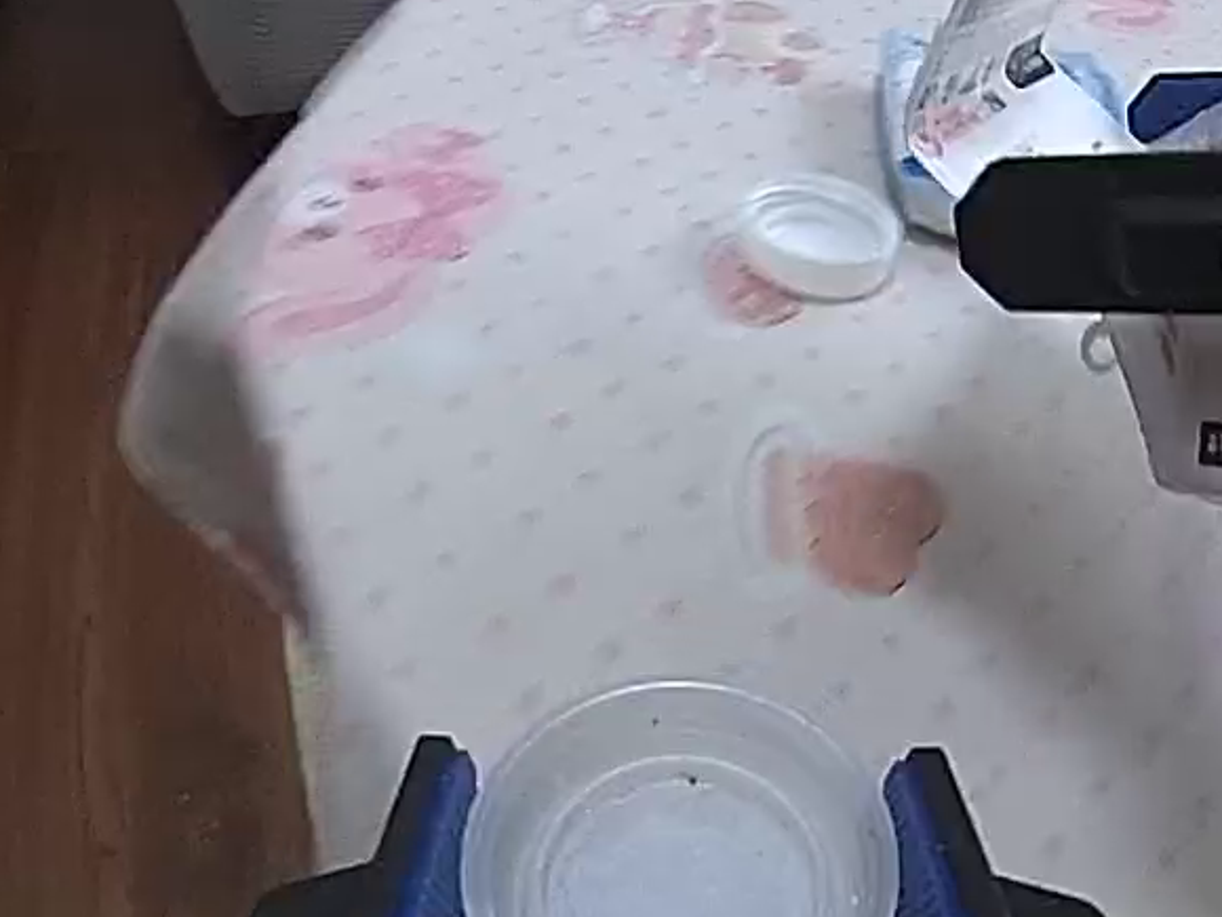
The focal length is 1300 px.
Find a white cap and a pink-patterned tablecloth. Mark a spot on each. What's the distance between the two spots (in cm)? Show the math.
White cap: pixel (816, 241), depth ≈ 25.1 cm
Pink-patterned tablecloth: pixel (1111, 700), depth ≈ 18.2 cm
Offset across the image ≈ 8.6 cm
Depth offset = 25.1 − 18.2 = 6.9 cm
Distance = √(offset across the image² + depth offset²) = √(8.6² + 6.9²) = 11.0 cm
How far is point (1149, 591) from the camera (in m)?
0.200
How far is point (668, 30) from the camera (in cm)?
32.5
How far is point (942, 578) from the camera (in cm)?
19.6
